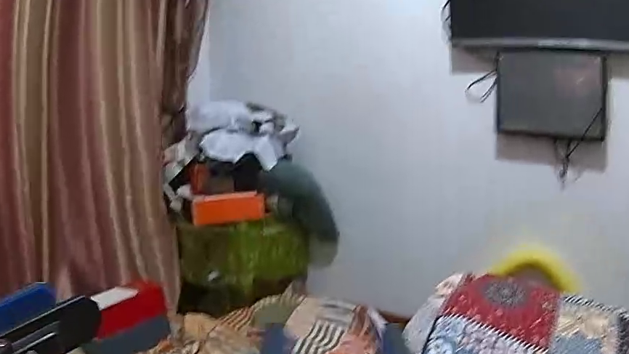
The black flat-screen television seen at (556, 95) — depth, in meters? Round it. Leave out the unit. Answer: 1.32
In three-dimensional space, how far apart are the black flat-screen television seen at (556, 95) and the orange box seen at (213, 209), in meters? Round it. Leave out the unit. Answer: 1.32
